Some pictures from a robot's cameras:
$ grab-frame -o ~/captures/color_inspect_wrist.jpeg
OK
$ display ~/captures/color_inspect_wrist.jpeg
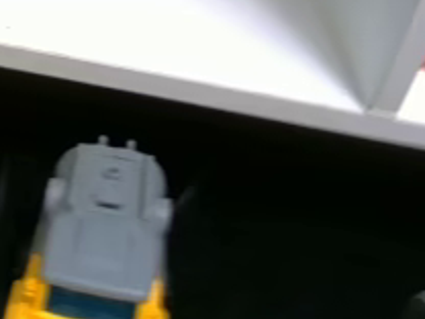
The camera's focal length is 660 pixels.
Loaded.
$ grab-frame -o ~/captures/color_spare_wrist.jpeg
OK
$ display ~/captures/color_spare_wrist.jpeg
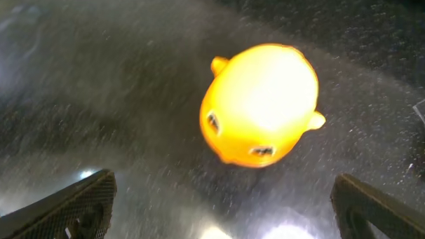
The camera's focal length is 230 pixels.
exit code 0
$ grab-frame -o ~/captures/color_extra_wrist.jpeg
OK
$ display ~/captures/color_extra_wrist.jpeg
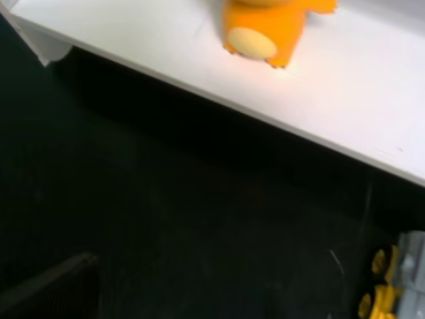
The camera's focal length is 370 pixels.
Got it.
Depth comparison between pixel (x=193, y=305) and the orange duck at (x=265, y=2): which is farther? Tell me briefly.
Probably pixel (x=193, y=305).
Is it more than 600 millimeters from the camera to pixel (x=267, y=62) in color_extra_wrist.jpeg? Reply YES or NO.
NO
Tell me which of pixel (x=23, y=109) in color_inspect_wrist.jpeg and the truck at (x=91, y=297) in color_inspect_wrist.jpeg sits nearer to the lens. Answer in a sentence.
It's the truck at (x=91, y=297) in color_inspect_wrist.jpeg.
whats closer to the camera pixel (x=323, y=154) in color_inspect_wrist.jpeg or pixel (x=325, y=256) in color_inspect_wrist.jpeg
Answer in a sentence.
That would be pixel (x=325, y=256) in color_inspect_wrist.jpeg.
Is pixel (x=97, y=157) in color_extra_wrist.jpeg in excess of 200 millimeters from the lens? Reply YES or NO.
YES
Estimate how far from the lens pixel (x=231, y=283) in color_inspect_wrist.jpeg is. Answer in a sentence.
It's 338 millimeters away.
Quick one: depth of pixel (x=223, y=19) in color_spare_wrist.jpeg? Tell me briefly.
Looks like 268 millimeters.
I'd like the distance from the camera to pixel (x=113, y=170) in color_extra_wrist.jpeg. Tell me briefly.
Roughly 395 millimeters.
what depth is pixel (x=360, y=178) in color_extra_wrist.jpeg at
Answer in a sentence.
The camera is 375 millimeters from pixel (x=360, y=178) in color_extra_wrist.jpeg.
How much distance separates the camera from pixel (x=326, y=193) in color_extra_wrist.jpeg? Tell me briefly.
Roughly 371 millimeters.
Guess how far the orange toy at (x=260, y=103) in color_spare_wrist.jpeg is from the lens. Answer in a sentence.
The orange toy at (x=260, y=103) in color_spare_wrist.jpeg sits about 110 millimeters away.
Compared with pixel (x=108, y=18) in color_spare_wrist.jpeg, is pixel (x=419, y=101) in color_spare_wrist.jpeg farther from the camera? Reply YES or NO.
NO
